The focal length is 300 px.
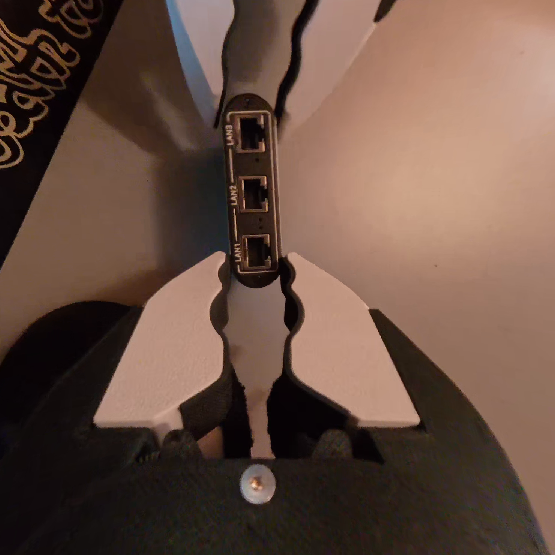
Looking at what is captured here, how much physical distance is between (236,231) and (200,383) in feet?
0.222

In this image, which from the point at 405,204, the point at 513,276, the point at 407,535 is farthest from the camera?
the point at 513,276

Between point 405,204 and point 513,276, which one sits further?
point 513,276

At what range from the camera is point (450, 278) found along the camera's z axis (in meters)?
0.207

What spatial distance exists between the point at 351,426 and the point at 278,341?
0.404 ft

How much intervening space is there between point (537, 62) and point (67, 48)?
28.1cm

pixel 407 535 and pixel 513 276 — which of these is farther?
pixel 513 276

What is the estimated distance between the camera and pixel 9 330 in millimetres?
152

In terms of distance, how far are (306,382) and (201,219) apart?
4.84 inches

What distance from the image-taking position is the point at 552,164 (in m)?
0.213

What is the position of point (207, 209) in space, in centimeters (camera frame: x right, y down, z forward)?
(-4.1, -3.8, 16.9)

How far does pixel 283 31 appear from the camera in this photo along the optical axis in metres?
0.167

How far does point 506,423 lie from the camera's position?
229 mm

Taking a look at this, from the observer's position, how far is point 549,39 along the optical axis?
0.662 feet

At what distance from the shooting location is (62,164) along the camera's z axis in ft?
0.491

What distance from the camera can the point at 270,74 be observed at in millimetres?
168

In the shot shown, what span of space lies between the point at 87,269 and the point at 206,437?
4.50 inches

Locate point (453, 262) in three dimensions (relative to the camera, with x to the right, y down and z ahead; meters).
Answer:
(0.113, -0.009, 0.206)

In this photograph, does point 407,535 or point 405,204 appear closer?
point 407,535

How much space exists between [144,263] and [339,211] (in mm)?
118

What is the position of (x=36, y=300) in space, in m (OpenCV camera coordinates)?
(-0.131, 0.013, 0.154)

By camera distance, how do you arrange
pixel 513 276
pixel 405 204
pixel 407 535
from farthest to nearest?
pixel 513 276 → pixel 405 204 → pixel 407 535

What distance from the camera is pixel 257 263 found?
128mm
